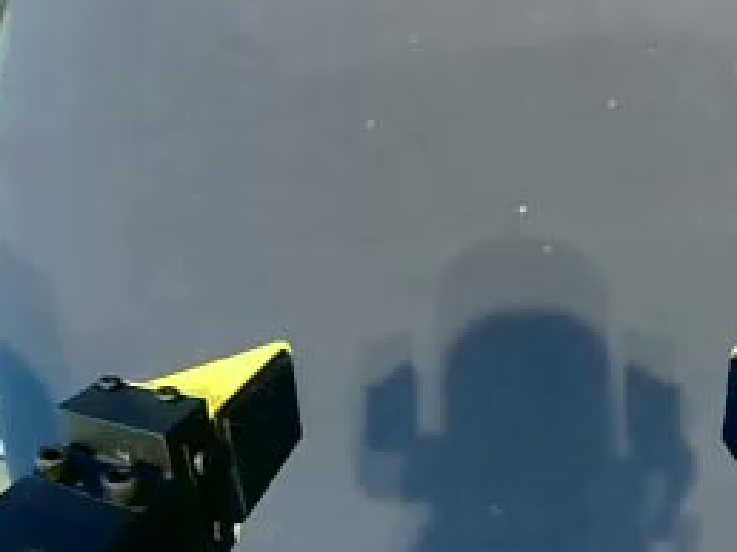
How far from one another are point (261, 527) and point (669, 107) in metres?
0.265

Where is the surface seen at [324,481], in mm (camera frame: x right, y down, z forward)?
(-23, 92, 258)

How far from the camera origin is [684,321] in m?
0.220

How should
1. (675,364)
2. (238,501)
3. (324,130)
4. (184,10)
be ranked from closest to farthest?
(238,501)
(675,364)
(324,130)
(184,10)

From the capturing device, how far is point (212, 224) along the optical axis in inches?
10.83

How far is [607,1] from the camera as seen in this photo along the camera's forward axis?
23.1 cm

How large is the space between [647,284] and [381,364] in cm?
11.4

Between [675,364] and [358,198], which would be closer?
[675,364]

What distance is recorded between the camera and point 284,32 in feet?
0.889

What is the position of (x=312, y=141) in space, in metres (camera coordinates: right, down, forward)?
(-0.026, -0.059, 0.264)

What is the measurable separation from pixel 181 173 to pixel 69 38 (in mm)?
127

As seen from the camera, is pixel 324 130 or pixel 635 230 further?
pixel 324 130

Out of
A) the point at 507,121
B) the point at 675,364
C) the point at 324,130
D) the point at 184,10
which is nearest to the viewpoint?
the point at 675,364

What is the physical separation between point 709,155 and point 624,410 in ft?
0.372

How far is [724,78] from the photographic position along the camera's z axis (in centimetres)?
21.7

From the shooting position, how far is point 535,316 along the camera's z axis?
23.6 centimetres

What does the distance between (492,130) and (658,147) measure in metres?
0.071

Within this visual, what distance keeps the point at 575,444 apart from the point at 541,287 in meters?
0.068

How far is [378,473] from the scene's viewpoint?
0.251 m

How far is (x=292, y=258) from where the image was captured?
26.4 centimetres

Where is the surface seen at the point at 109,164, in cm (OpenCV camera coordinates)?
(-13.8, -5.0, 29.4)

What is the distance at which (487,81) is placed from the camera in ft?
0.802

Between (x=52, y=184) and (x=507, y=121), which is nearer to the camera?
(x=507, y=121)
